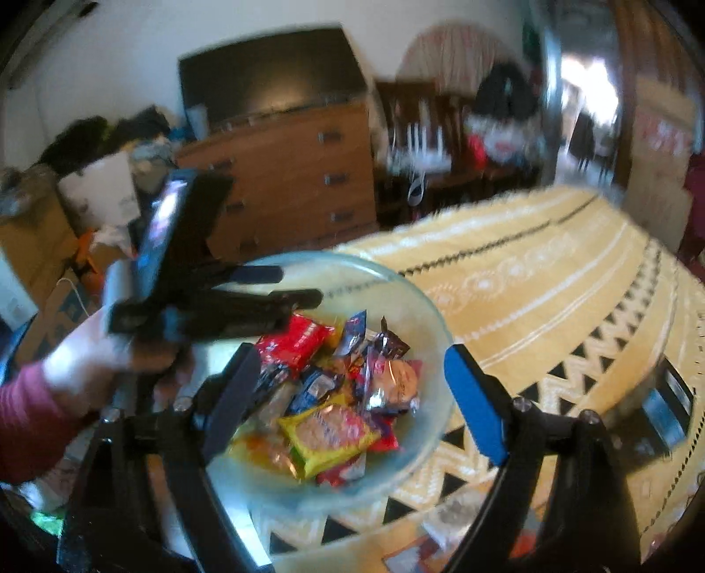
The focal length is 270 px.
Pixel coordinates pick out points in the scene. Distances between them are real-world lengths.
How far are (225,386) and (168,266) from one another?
0.08 metres

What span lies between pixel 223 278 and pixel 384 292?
0.23 metres

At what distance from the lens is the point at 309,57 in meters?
0.95

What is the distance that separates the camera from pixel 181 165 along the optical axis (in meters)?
0.82

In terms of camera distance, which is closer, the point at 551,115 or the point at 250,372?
the point at 250,372

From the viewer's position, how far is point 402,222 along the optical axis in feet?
5.14

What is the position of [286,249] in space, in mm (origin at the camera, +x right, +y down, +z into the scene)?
(-280, -140, 1208)

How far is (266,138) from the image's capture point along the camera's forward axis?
895 mm

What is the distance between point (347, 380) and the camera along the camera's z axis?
320 mm

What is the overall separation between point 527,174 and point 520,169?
128mm

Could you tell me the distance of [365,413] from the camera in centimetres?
26.2

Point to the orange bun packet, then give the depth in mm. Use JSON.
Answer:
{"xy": [397, 379], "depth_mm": 294}

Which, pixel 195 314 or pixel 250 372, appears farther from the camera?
pixel 195 314

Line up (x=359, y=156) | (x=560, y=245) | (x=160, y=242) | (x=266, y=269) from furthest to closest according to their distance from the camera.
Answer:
(x=359, y=156), (x=560, y=245), (x=266, y=269), (x=160, y=242)

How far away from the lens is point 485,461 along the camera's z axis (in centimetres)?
25.3

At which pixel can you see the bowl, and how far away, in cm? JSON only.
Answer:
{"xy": [423, 304], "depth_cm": 32.9}

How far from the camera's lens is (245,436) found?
271 mm

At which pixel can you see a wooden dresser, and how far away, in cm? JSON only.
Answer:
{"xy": [287, 176], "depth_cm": 101.7}

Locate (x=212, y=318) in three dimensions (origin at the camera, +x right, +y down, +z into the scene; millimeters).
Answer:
(-77, 21, 139)

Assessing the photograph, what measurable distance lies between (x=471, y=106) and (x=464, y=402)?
2.03 m
